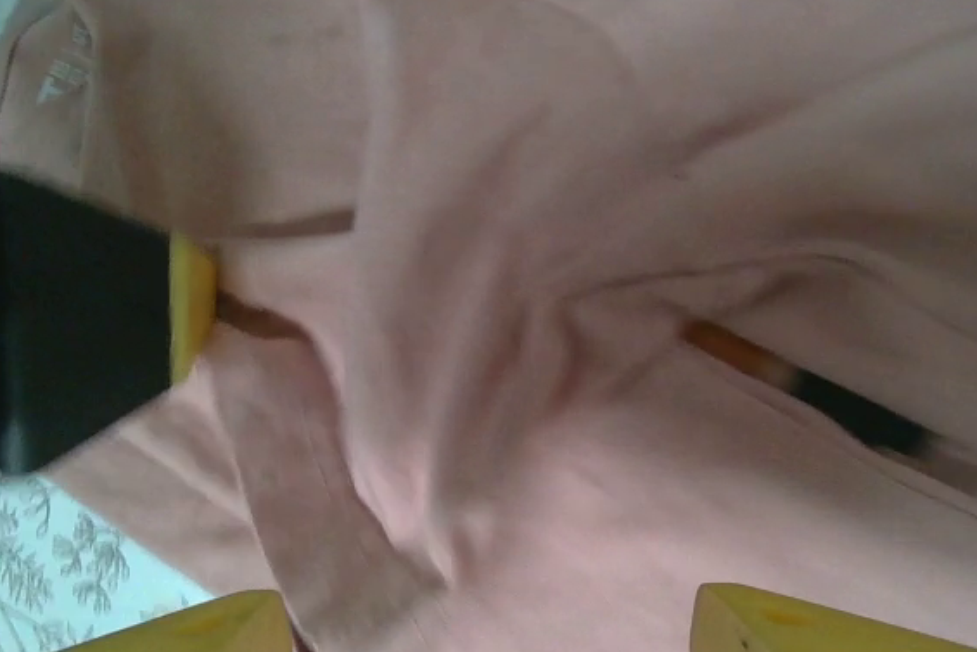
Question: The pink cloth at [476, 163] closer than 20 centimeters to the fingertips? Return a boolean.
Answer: True

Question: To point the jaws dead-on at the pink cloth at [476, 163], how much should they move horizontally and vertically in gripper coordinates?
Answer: 0.2 centimeters to the left, then 4.6 centimeters up

